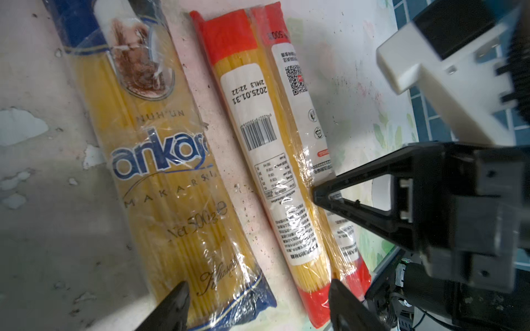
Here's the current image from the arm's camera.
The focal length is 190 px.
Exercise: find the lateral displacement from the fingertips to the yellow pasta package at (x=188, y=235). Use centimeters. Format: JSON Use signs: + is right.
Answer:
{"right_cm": -4.1}
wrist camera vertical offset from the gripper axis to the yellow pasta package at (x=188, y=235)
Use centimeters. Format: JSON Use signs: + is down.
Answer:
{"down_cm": -1.0}
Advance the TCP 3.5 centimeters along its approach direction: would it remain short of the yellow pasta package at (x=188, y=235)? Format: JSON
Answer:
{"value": false}
